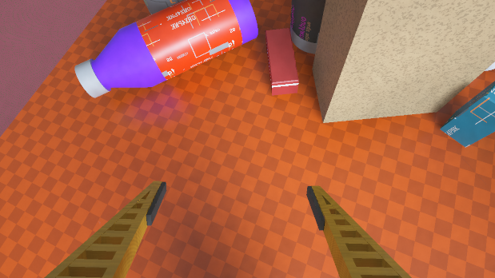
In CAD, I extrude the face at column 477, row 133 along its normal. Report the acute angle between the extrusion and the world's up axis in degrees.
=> 90 deg
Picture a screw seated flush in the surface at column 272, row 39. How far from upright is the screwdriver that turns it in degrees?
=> 0 deg
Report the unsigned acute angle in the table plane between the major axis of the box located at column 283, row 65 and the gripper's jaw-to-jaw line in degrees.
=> 85 deg
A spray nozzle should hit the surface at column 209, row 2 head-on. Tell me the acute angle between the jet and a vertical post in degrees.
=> 7 deg
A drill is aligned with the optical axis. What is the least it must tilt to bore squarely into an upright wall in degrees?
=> 69 deg
